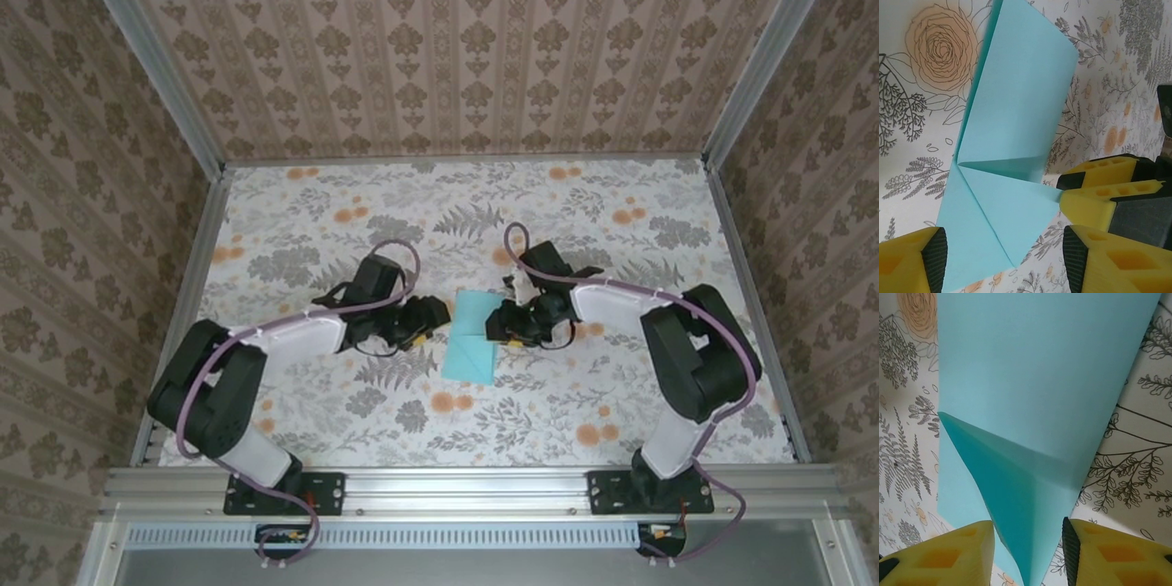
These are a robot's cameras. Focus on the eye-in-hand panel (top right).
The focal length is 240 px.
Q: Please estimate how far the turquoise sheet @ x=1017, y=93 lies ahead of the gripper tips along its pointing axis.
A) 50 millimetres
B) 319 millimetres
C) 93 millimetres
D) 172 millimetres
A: C
